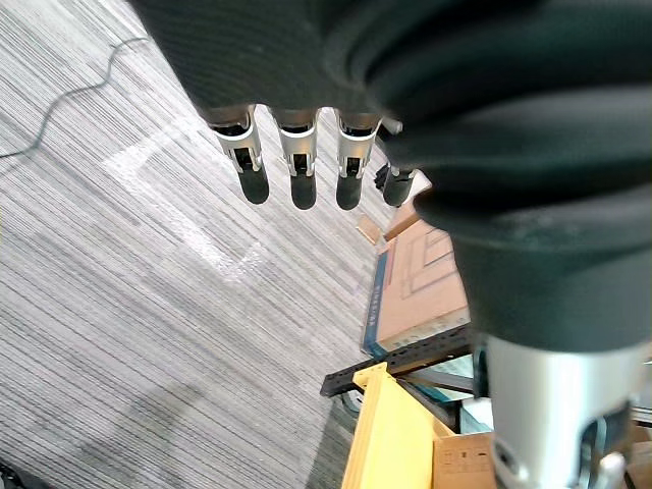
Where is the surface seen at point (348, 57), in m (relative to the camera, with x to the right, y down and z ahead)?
(0.003, -0.040, 0.062)

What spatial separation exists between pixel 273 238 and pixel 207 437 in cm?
50.0

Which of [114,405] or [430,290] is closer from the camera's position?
[114,405]

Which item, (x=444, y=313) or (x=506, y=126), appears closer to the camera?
(x=506, y=126)

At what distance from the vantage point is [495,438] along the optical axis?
68 mm

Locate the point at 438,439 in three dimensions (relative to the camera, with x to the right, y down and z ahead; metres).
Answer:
(0.192, 0.339, 0.572)

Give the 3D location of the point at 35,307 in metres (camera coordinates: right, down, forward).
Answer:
(-0.475, 0.079, 0.484)

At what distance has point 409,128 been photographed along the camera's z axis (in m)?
0.06

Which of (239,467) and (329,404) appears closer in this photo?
(239,467)

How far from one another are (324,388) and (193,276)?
1.315 ft

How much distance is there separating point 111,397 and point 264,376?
10.75 inches

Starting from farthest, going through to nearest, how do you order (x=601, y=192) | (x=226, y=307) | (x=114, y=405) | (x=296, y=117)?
(x=226, y=307)
(x=114, y=405)
(x=296, y=117)
(x=601, y=192)

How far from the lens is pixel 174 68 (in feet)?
0.24

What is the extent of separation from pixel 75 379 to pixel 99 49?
2.693ft

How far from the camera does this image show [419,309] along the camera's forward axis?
0.79 meters

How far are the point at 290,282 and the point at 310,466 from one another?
1.383ft

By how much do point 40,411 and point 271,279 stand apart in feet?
1.57

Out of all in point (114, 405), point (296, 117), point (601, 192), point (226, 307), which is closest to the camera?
point (601, 192)

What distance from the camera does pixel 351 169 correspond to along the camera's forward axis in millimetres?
154

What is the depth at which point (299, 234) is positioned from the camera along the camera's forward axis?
962mm

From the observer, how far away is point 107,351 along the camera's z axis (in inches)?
20.31

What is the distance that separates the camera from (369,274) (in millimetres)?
1099

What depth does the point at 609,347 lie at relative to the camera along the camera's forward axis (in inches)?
1.95
